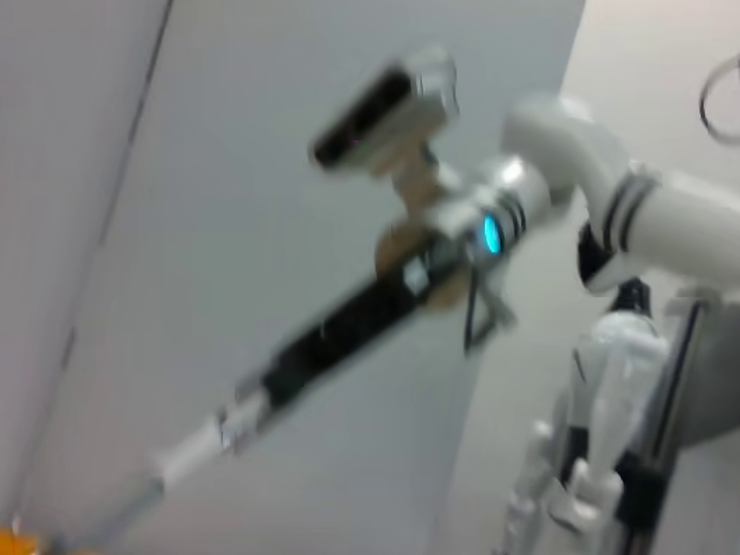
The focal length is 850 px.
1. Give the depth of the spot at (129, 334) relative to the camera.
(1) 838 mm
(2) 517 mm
1
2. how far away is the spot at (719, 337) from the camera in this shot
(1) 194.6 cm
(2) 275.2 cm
1
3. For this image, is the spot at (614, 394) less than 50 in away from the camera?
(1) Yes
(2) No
2
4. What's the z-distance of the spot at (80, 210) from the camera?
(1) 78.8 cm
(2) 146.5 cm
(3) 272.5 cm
1
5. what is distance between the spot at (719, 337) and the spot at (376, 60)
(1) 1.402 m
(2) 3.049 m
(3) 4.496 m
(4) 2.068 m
1
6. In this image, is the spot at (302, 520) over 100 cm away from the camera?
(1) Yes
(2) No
2
